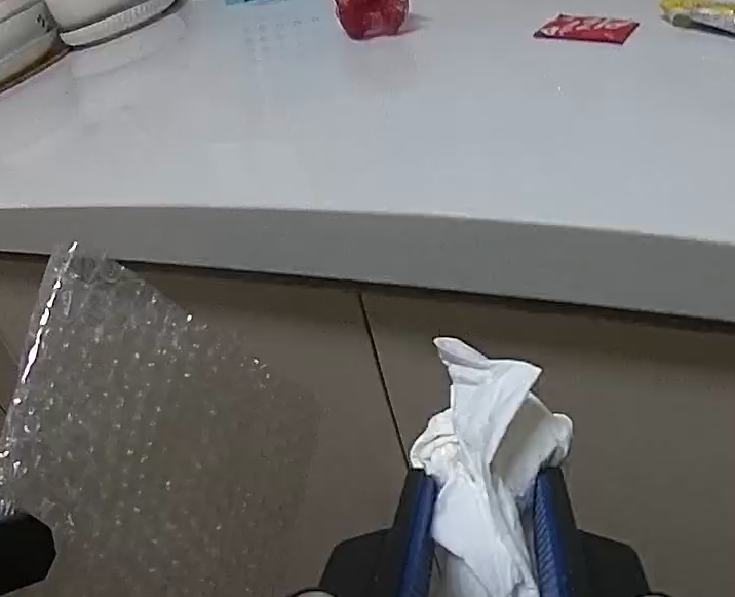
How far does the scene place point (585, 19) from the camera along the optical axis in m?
0.43

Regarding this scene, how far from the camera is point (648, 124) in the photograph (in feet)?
0.92

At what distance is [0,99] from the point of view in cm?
69.4

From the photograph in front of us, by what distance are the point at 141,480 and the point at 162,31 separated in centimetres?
67.7

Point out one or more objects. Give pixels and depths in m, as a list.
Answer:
- red crumpled wrapper (373, 1): 0.444 m
- yellow packet (729, 19): 0.363 m
- white counter (474, 149): 0.286 m
- crumpled white tissue (489, 479): 0.103 m
- red packet (584, 28): 0.403 m

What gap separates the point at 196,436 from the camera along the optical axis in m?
0.20

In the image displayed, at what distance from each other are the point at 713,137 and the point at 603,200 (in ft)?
0.28

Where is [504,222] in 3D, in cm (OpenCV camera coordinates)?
(5.2, -2.9, 23.6)

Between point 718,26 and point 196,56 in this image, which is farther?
point 196,56

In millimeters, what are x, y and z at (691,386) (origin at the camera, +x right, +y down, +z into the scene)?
(153, 41, 270)

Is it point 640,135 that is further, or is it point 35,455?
point 640,135

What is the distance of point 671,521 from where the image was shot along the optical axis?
34.5 centimetres

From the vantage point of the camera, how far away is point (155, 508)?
7.16 inches

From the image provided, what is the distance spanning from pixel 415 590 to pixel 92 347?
0.12m

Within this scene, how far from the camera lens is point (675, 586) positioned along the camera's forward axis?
15.68 inches

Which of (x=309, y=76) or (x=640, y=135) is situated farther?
(x=309, y=76)

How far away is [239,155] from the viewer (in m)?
0.33

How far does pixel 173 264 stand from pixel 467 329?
161 mm
